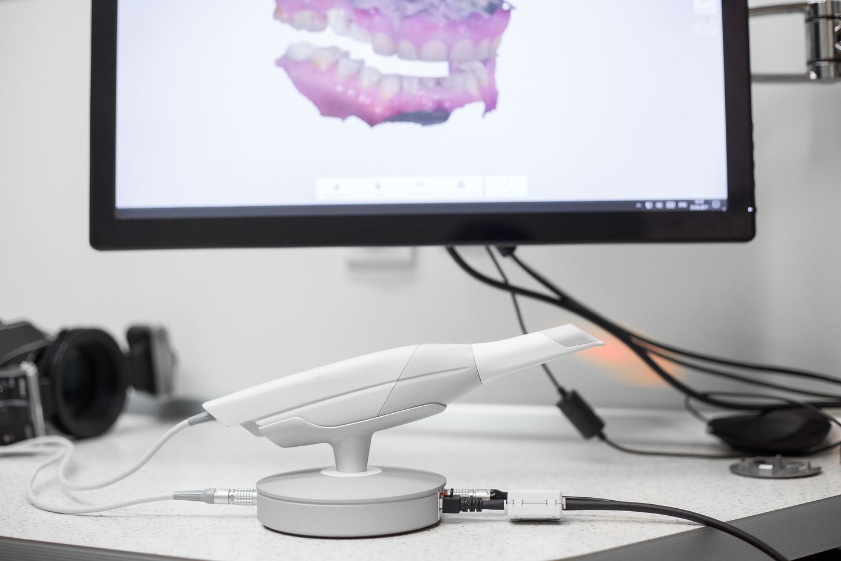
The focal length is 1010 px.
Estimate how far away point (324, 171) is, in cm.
82.4
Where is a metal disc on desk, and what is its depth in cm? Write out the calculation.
Location: (349, 501)
Edge pixels: (256, 503), (438, 498)
Size in pixels = √((438 − 256)² + (503 − 498)²) = 182 px
True size ≈ 11.9 cm
Distance from the camera = focal length × true size ÷ size in pixels = 1010 × 11.9 ÷ 182 = 66.0 cm
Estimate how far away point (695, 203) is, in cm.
80.1
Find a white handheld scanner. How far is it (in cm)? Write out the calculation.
Location: (383, 392)
Edge pixels: (221, 422), (601, 341)
Size in pixels = √((601 − 221)² + (422 − 341)²) = 389 px
True size ≈ 26.5 cm
Distance from the camera = focal length × true size ÷ size in pixels = 1010 × 26.5 ÷ 389 = 68.8 cm
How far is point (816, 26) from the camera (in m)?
0.984
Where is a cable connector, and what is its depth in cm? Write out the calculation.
Location: (504, 502)
Edge pixels: (441, 499), (563, 505)
Size in pixels = √((563 − 441)² + (505 − 499)²) = 122 px
True size ≈ 8.3 cm
Distance from the camera = focal length × true size ÷ size in pixels = 1010 × 8.3 ÷ 122 = 68.7 cm
